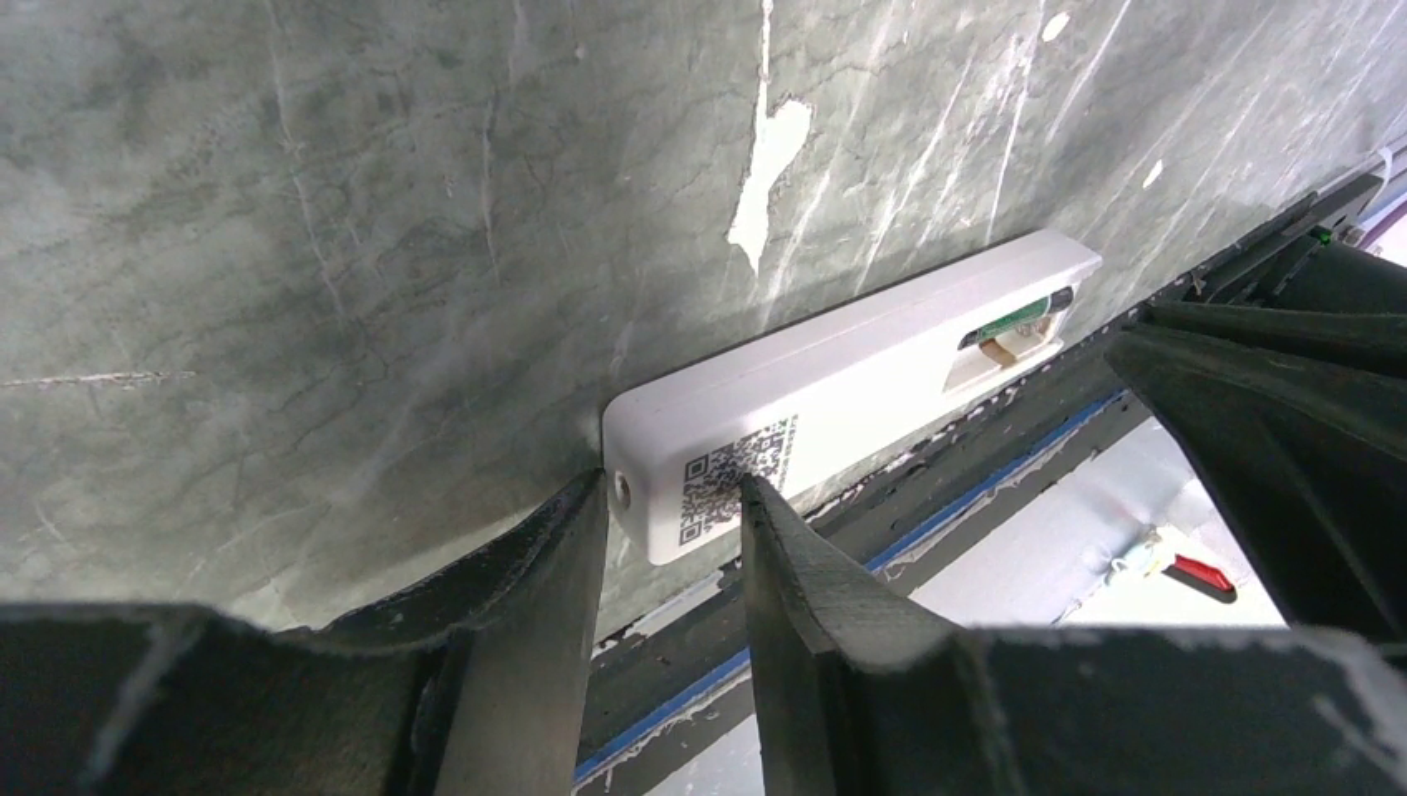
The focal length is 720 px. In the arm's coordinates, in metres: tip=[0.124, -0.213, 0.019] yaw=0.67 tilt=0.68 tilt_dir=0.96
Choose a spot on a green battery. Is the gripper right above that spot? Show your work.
Green battery: at (1057, 302)
Spot straight below the gripper: (672, 486)
Offset right in the image ≈ 0.120 m
Offset up in the image ≈ 0.005 m
Image right, in the arm's axes = (cos(yaw), sin(yaw)) = (cos(0.67), sin(0.67)) = (0.784, 0.621)
Image up, in the arm's axes = (-sin(yaw), cos(yaw)) = (-0.621, 0.784)
Move = offset right × image right + offset up × image up = 0.120 × (0.784, 0.621) + 0.005 × (-0.621, 0.784) = (0.091, 0.078) m
Target = tip + move = (0.124, -0.213) + (0.091, 0.078) = (0.215, -0.135) m
Distance to move = √(0.091² + 0.078²) = 0.120 m
Lined up (within 0.02 m)? 0.120 ≥ 0.02, so no
